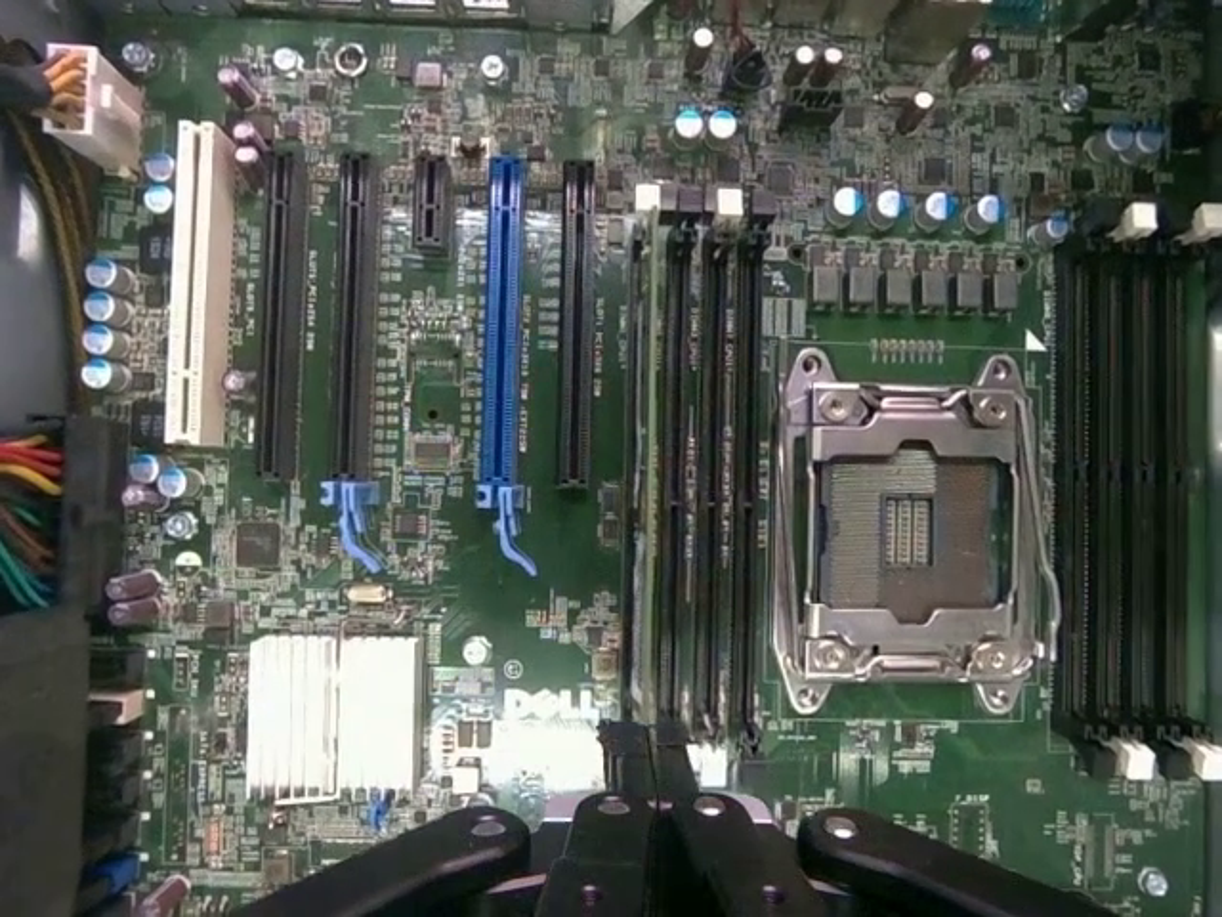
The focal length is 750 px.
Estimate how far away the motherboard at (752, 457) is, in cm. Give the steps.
True size ≈ 30.4 cm
Opposite edges: (132, 457), (1203, 457)
Size in pixels = 1203 − 132 = 1071 px
Depth = focal length × true size ÷ size in pixels = 750 × 30.4 ÷ 1071 = 21.3 cm
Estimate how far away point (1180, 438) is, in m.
0.216
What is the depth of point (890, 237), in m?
0.218
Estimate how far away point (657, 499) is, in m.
0.212
